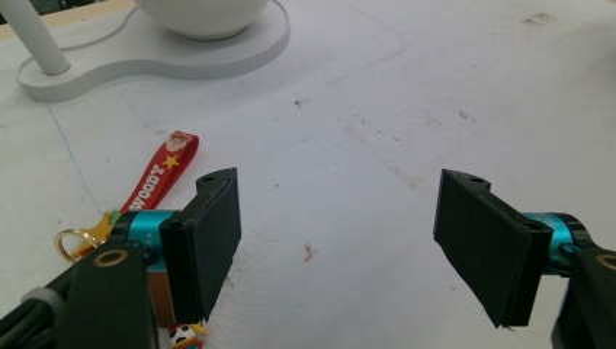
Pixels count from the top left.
How far away does pixel x=143, y=169 sit from the point where this was shot? Round it. Reply in plain English. Somewhere near 22 centimeters.
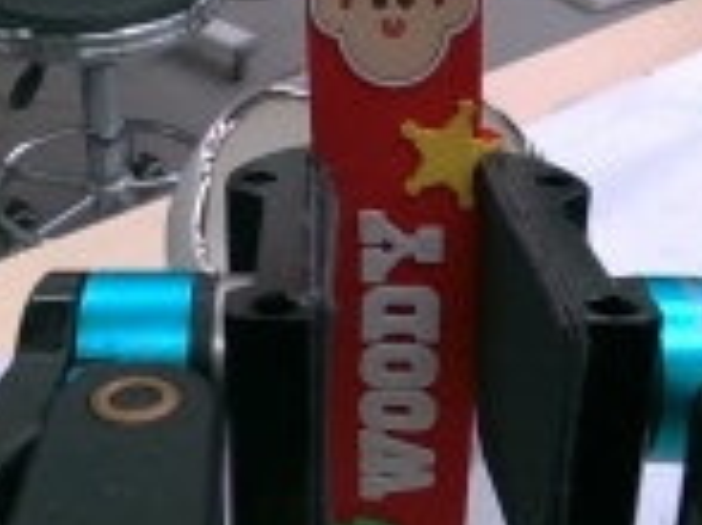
How far away does pixel x=78, y=178 sit from the point where this was shot? Round it. Reply in plain English. Somewhere near 160 centimeters.
